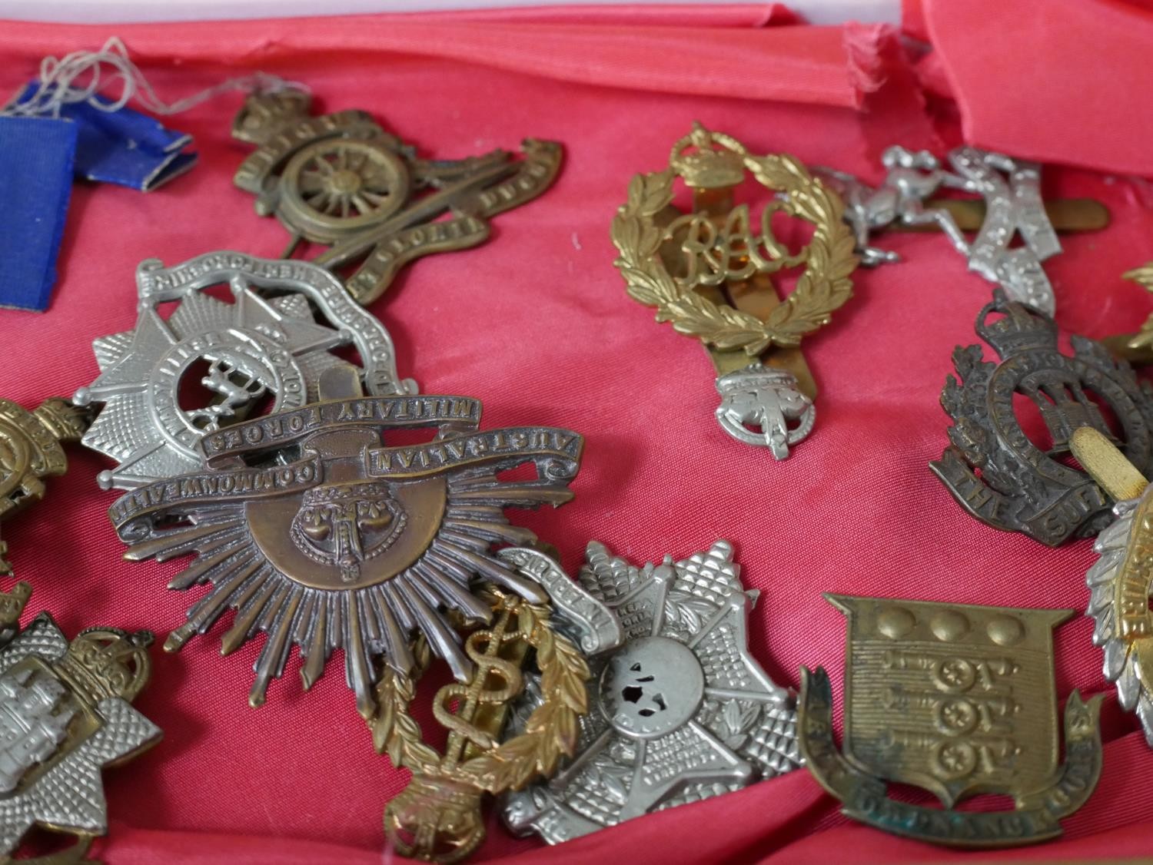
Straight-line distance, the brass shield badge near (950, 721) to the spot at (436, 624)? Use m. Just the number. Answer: 0.069
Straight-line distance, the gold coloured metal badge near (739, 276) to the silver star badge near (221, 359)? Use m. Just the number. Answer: 0.080
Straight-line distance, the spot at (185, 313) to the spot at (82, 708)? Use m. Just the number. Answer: 0.065
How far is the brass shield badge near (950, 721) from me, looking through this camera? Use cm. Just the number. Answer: 22.8
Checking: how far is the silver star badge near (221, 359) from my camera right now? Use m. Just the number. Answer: 0.257
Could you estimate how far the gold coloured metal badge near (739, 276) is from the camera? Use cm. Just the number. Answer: 27.3
